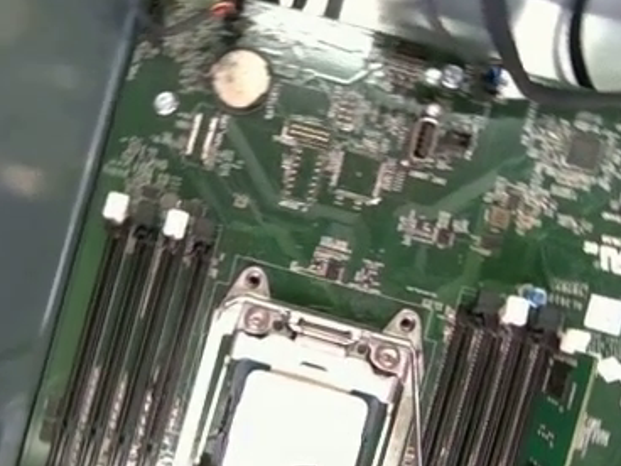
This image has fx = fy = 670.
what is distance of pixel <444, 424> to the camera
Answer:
0.234 m
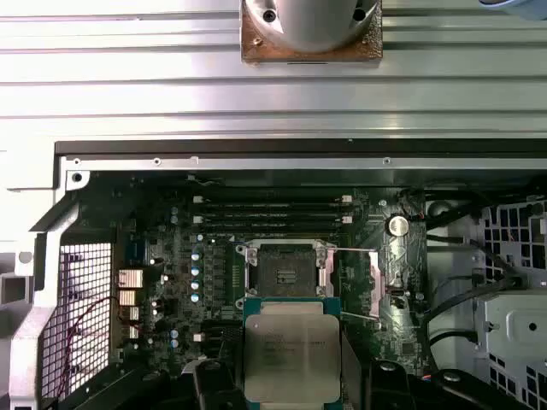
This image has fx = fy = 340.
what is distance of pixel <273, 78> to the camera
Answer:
0.380 m
